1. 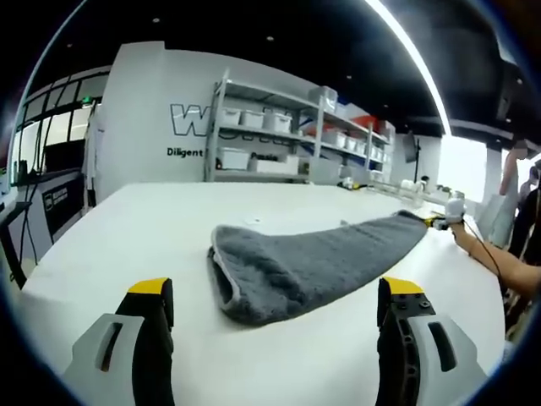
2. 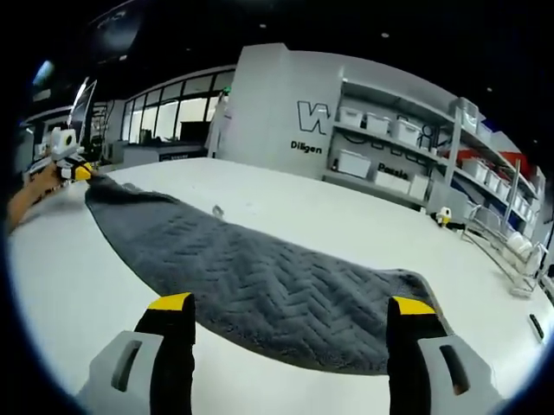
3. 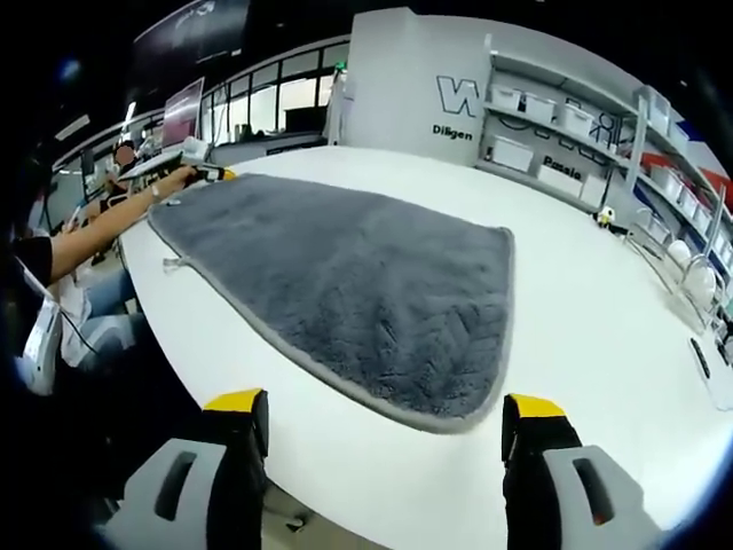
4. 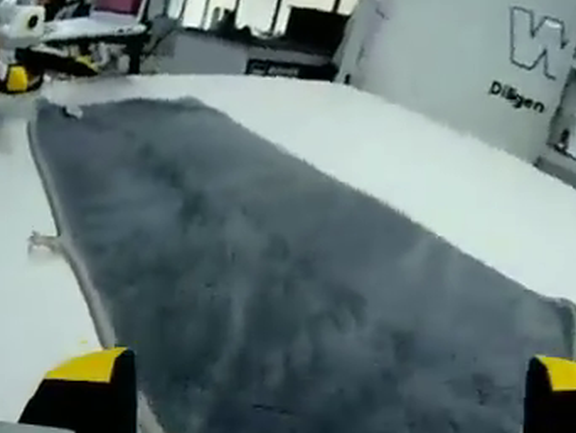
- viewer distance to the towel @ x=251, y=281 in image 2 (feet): 0.6
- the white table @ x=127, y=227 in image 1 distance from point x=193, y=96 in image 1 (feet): 8.3
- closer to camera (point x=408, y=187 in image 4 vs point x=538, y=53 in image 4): point x=408, y=187 in image 4
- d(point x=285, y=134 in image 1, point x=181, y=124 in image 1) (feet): 4.8
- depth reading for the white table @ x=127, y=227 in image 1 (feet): 0.9
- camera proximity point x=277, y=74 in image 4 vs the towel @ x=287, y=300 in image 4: towel @ x=287, y=300 in image 4
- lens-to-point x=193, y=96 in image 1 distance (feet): 6.7
